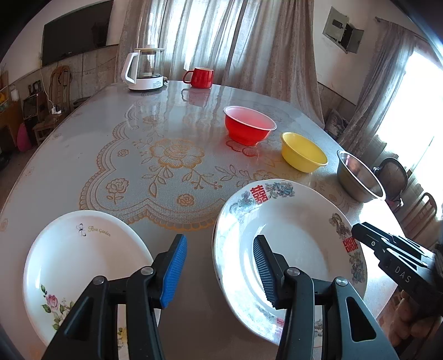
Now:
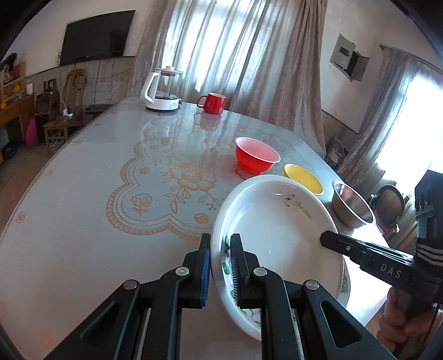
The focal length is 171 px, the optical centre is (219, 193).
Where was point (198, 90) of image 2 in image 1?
[187, 69]
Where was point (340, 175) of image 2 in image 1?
[342, 146]
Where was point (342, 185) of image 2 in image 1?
[347, 154]
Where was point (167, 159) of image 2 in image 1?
[147, 137]
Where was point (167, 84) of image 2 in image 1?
[152, 65]
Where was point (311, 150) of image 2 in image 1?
[309, 120]
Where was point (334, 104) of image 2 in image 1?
[330, 76]
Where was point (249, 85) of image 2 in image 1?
[240, 60]
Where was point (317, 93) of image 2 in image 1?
[312, 65]
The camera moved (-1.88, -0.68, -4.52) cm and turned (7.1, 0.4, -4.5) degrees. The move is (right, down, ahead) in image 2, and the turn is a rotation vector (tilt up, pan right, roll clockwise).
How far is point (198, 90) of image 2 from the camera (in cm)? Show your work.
In image 1: (187, 69)
Lens distortion: too large to triangulate
Estimated depth ≈ 158.2 cm
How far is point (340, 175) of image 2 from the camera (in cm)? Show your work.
In image 1: (342, 146)
Lens distortion: too large to triangulate
Estimated depth ≈ 206.0 cm
